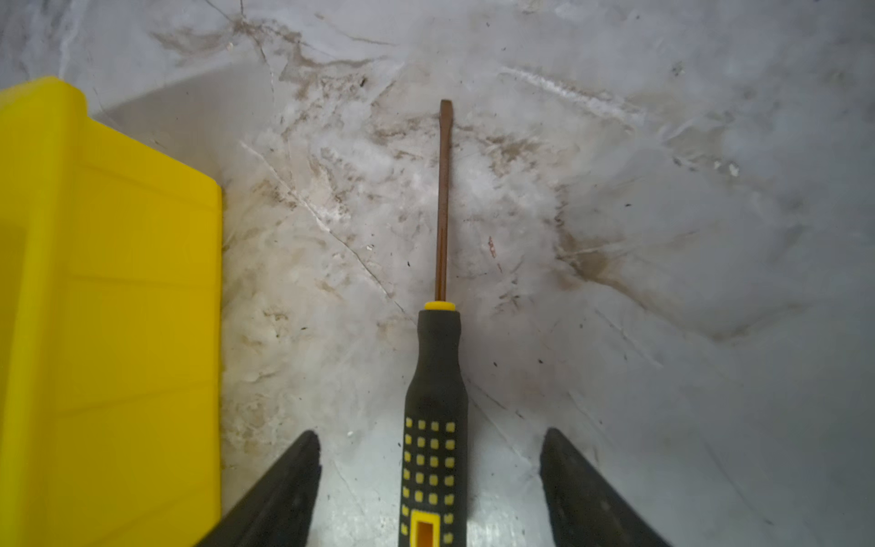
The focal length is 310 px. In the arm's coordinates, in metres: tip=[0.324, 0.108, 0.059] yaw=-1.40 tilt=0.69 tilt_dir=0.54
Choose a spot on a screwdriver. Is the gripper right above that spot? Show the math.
Screwdriver: at (435, 379)
Spot straight below the gripper: (444, 424)
Error right in the picture ≈ -0.004 m
Error up in the picture ≈ 0.015 m
Picture right, in the arm's axes = (cos(yaw), sin(yaw)) = (cos(-1.40), sin(-1.40)) = (0.170, -0.985)
Picture up, in the arm's axes = (-sin(yaw), cos(yaw)) = (0.985, 0.170)
Move = error right · picture right + error up · picture up = -0.004 · (0.170, -0.985) + 0.015 · (0.985, 0.170) = (0.014, 0.006) m
Target = tip + move = (0.324, 0.108) + (0.014, 0.006) = (0.338, 0.114) m
Distance to move = √(0.014² + 0.006²) = 0.015 m
Lined up (within 0.02 m)? 0.015 < 0.02, so yes
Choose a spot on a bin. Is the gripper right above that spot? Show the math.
Bin: at (109, 307)
Spot straight below the gripper: (444, 424)
Error right in the picture ≈ -0.129 m
Error up in the picture ≈ 0.041 m
Picture right, in the arm's axes = (cos(yaw), sin(yaw)) = (cos(-1.40), sin(-1.40)) = (0.170, -0.985)
Picture up, in the arm's axes = (-sin(yaw), cos(yaw)) = (0.985, 0.170)
Move = error right · picture right + error up · picture up = -0.129 · (0.170, -0.985) + 0.041 · (0.985, 0.170) = (0.018, 0.134) m
Target = tip + move = (0.324, 0.108) + (0.018, 0.134) = (0.342, 0.242) m
Distance to move = √(0.018² + 0.134²) = 0.135 m
Lined up (within 0.02 m)? 0.135 ≥ 0.02, so no
